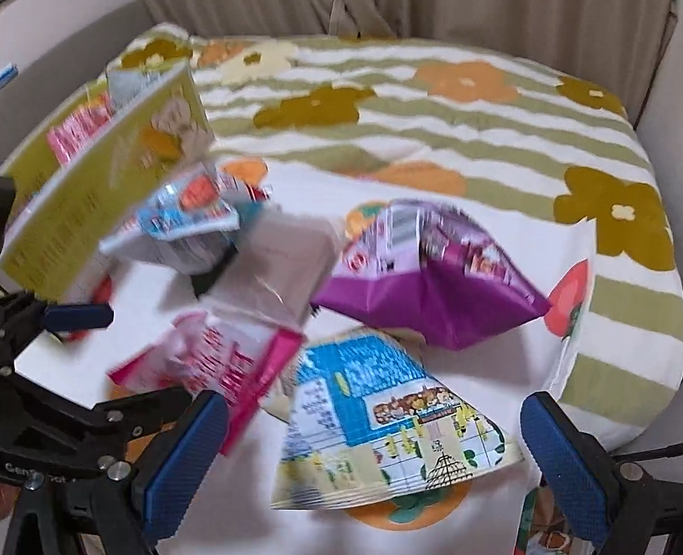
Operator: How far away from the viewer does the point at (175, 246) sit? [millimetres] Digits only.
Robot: 202
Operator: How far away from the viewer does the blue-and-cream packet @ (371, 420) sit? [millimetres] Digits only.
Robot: 129
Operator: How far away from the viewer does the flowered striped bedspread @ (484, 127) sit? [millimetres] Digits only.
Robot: 595
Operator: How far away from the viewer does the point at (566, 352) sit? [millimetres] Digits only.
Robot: 159
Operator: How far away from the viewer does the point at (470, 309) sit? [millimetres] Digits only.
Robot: 147
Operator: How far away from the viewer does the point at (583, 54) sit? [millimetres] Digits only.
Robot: 737
